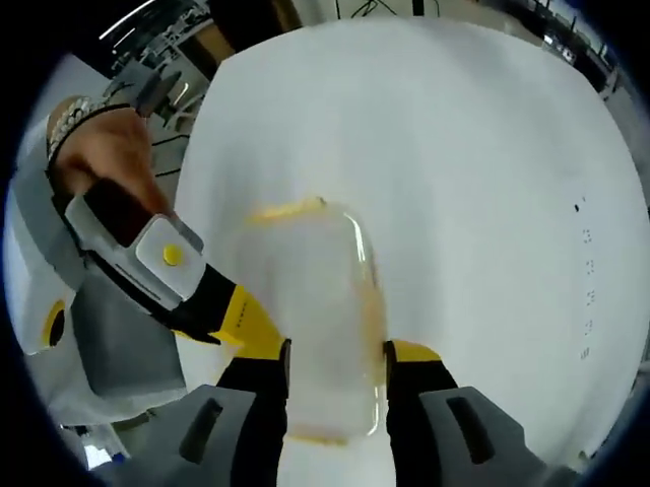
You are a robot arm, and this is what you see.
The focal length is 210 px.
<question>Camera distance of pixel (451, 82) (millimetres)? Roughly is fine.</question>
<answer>200 millimeters</answer>
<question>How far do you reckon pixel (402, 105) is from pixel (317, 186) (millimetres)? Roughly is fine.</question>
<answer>148 millimeters</answer>
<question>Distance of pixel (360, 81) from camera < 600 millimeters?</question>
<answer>Yes</answer>
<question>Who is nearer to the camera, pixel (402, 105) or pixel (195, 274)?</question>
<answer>Pixel (195, 274)</answer>
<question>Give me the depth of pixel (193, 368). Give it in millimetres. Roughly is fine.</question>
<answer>221 millimeters</answer>
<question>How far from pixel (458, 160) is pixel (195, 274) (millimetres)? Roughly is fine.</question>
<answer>243 millimeters</answer>
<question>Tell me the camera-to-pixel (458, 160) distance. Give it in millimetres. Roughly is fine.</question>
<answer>187 millimeters</answer>
